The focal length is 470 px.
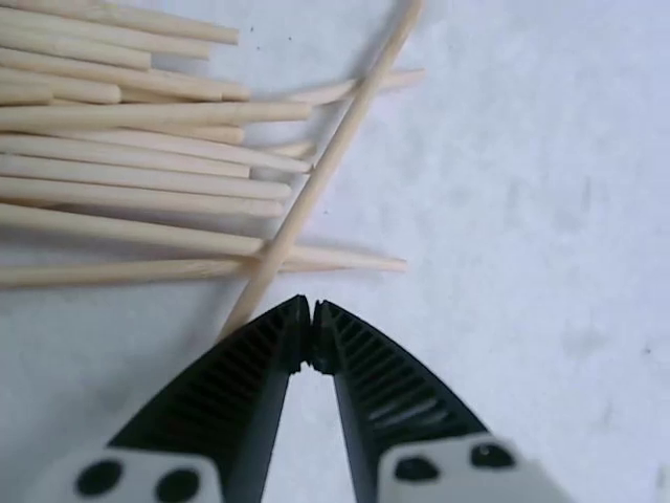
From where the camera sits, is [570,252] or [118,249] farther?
[570,252]

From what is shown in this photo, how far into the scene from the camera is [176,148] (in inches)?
5.94

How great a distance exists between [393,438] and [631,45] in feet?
0.79

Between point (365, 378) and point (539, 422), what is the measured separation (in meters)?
0.12

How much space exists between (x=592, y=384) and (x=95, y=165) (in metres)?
0.20

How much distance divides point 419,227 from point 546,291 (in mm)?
62

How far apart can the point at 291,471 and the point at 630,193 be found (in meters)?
0.19

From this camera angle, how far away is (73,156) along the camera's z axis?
141 millimetres

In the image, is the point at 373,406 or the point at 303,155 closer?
the point at 373,406

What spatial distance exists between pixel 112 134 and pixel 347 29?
0.10 metres

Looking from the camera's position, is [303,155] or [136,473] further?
[303,155]

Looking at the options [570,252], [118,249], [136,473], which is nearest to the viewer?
[136,473]

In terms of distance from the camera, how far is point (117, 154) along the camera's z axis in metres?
0.14

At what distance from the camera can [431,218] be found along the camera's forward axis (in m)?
0.19

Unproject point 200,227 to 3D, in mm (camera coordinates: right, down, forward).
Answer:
(-48, -8, 156)

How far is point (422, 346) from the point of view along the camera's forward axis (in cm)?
17.8

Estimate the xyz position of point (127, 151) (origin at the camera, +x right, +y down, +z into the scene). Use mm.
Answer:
(-67, -31, 146)

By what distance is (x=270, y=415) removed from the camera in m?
0.11

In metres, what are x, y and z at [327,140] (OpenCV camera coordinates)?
(-0.007, -0.041, 0.174)

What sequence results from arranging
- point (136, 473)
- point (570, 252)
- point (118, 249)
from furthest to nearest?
point (570, 252) → point (118, 249) → point (136, 473)

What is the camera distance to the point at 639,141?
0.23 m

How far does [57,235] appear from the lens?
0.468ft

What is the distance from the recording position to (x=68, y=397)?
14.2cm
